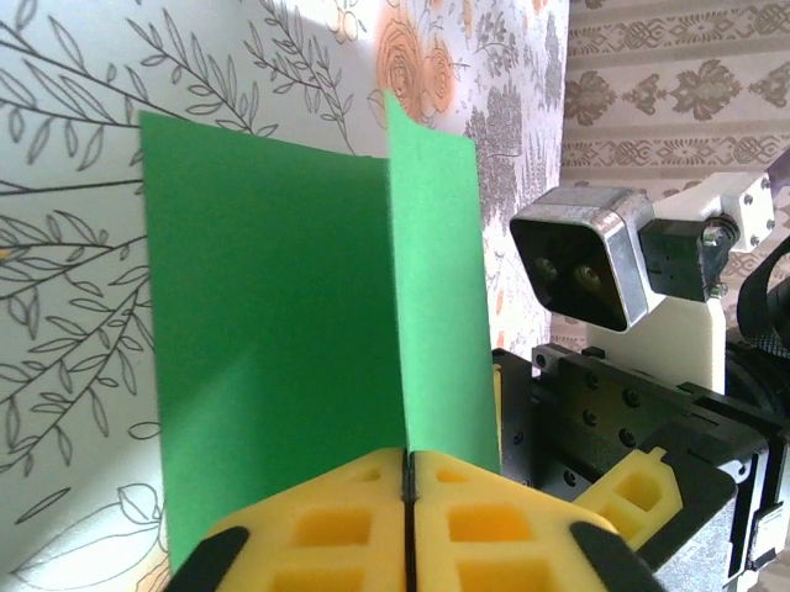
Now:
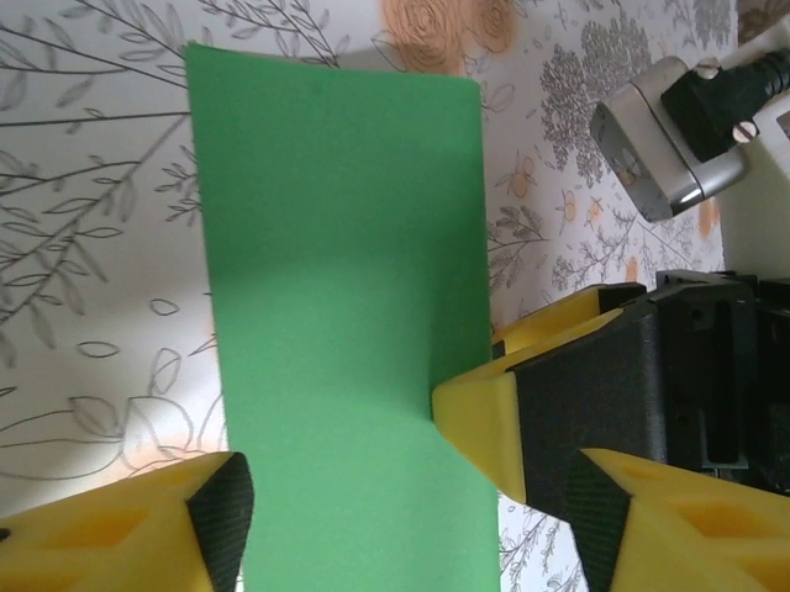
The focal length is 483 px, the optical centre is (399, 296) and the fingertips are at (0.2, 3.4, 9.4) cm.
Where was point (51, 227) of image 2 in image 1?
[114, 301]
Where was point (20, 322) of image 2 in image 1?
[79, 411]
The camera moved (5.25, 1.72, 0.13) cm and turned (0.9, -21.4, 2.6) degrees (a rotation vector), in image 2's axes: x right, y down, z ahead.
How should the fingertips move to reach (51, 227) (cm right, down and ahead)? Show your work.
In image 1: (114, 301)
Lens distortion: small
Corrected for the turn = (114, 301) rotated by (-0.9, 21.4, -2.6) degrees = (322, 315)
Disparity in x = 322 - 51 = 271 px
Pixels from centre = 322 - 399 = -77 px
Depth = (focal length · move right - pixels from centre · move ahead) / disparity = (483 · 5.25 - (-77) · 0.13) / 271 = (2535.75 - (-10.01)) / 271 = 2545.76 / 271 = 9.4 cm
Right of the camera = (x - centre x) · depth / focal length = (51 - 399) · 9.4 / 483 = -6.8 cm
Down from the camera = (y - centre y) · depth / focal length = (227 - 296) · 9.4 / 483 = -1.3 cm
From the fingertips = (right, down, depth) - fingertips = (-6.8, -1.3, 9.4) - (0.2, 3.4, 9.4) = (-7.0, -4.7, 0.0) cm
Would the fingertips close on that exact spot? no
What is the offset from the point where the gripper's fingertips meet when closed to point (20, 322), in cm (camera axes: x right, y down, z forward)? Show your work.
In image 1: (79, 411)
Lens distortion: small
Corrected for the turn = (79, 411) rotated by (-0.9, 21.4, -2.6) degrees = (299, 410)
Disparity in x = 299 - 20 = 279 px
Pixels from centre = 299 - 399 = -100 px
Depth = (focal length · move right - pixels from centre · move ahead) / disparity = (483 · 5.25 - (-100) · 0.13) / 279 = (2535.75 - (-13)) / 279 = 2548.75 / 279 = 9.1 cm
Right of the camera = (x - centre x) · depth / focal length = (20 - 399) · 9.1 / 483 = -7.1 cm
Down from the camera = (y - centre y) · depth / focal length = (322 - 296) · 9.1 / 483 = 0.5 cm
From the fingertips = (right, down, depth) - fingertips = (-7.1, 0.5, 9.1) - (0.2, 3.4, 9.4) = (-7.3, -2.9, -0.3) cm
Would the fingertips close on that exact spot? no
